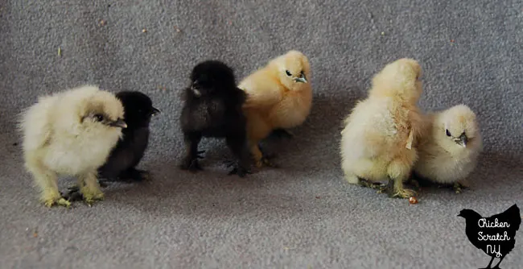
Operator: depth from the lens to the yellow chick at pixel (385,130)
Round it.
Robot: 62cm
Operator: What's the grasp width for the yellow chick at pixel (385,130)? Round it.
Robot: 6cm
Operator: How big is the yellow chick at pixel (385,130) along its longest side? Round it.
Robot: 10cm
